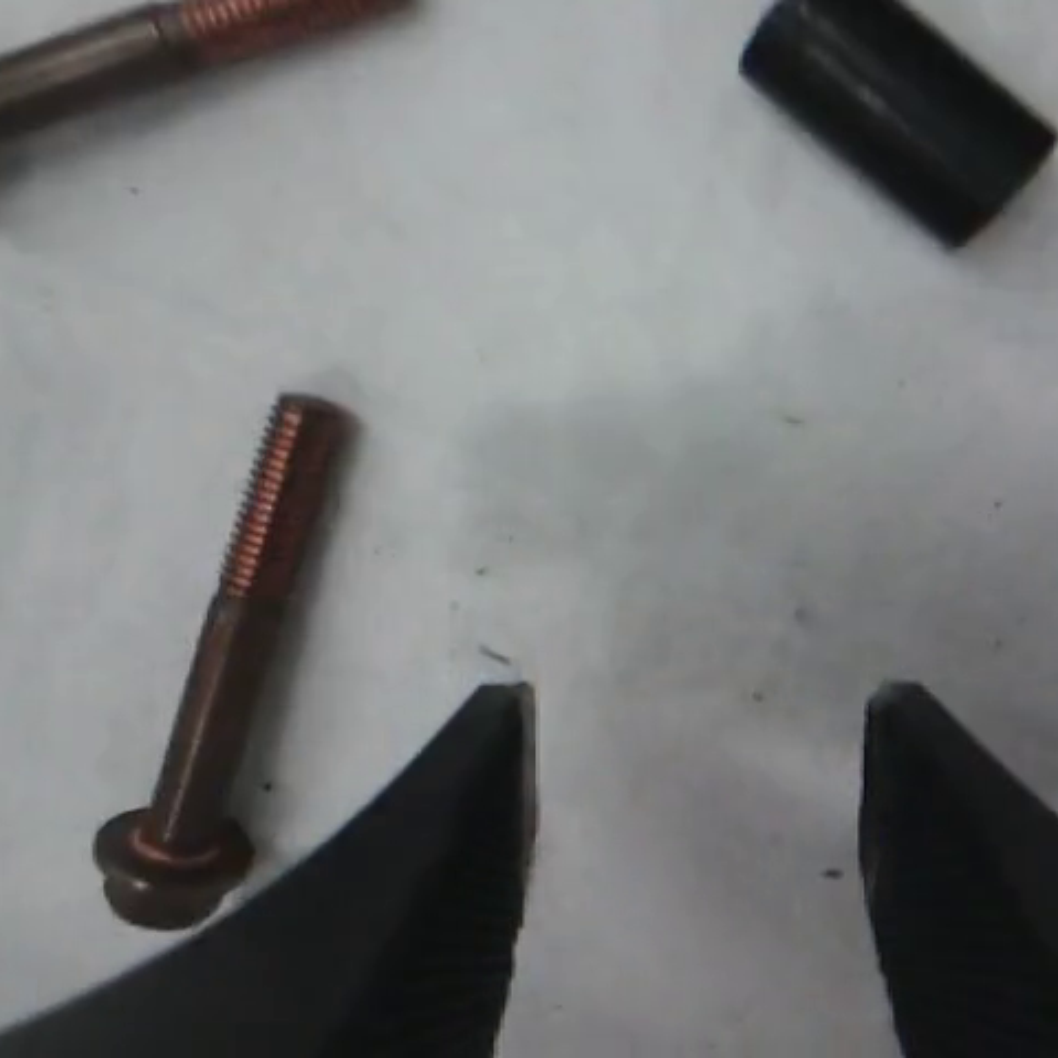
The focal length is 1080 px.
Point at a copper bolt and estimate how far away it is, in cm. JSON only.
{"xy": [168, 858], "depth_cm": 14.6}
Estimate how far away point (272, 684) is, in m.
0.156
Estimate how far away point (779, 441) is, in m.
0.145
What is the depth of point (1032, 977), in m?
0.071
